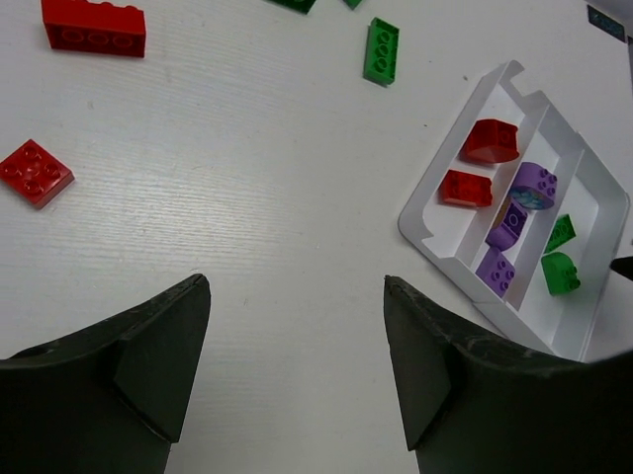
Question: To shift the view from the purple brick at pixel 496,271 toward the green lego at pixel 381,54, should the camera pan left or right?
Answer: left

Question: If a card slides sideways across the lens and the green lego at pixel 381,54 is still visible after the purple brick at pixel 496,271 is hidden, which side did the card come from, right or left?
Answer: right

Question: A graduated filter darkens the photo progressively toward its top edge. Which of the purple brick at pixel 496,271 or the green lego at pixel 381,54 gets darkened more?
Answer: the green lego

